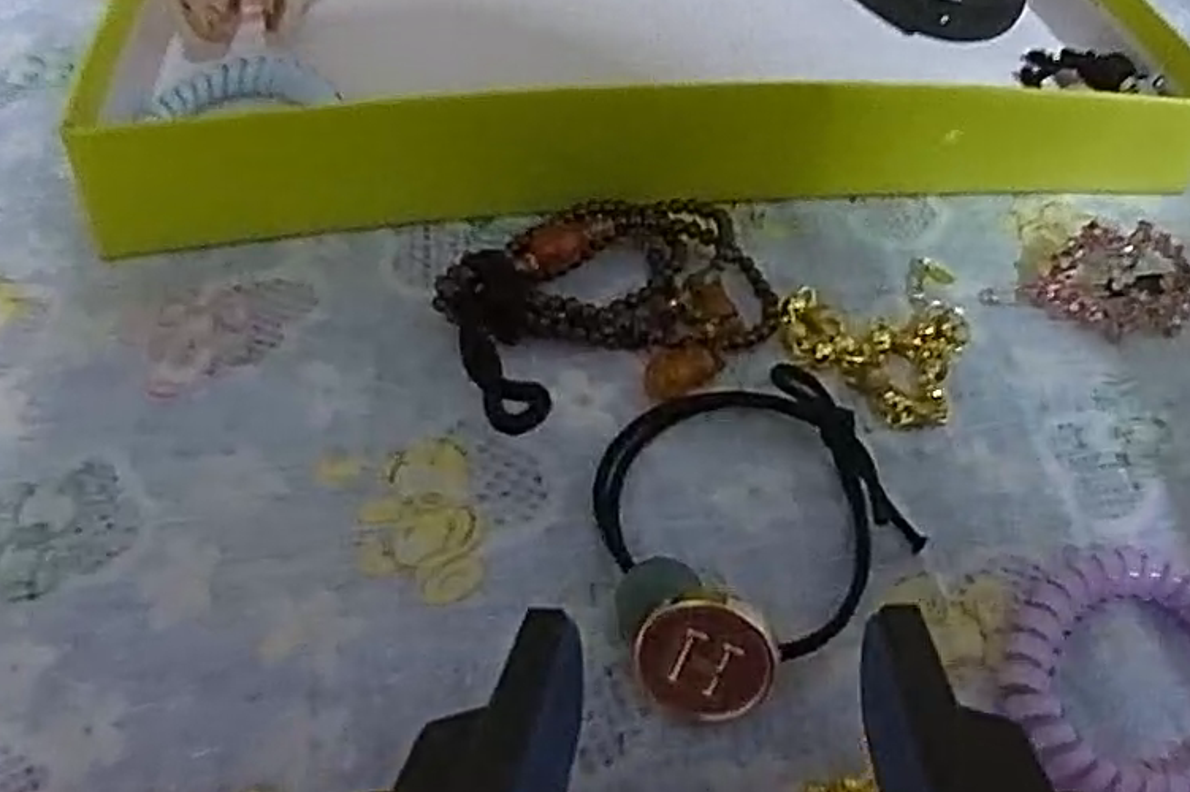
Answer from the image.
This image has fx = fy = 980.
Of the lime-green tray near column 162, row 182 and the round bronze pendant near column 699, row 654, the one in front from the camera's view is the round bronze pendant.
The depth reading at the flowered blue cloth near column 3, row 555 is 13.0 cm.
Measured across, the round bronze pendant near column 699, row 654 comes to 2.0 cm.
